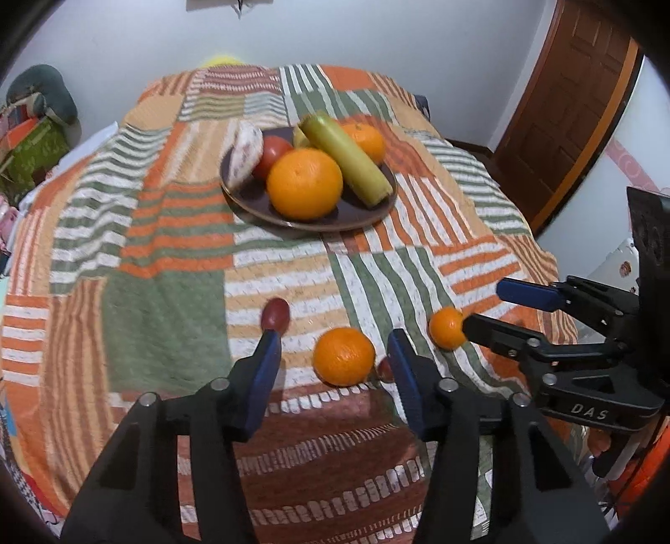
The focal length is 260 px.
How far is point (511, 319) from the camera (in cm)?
21.1
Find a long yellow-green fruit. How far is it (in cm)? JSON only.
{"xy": [348, 160], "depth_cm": 22.5}
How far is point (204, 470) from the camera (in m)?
0.041
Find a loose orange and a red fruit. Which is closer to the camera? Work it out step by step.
Loose orange: at (344, 356), depth ≈ 13.6 cm
Red fruit: at (272, 152), depth ≈ 22.2 cm
Compare the depths: 13.6 < 22.2
Answer: loose orange
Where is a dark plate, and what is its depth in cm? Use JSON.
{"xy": [310, 225], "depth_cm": 20.8}
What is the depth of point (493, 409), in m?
0.061
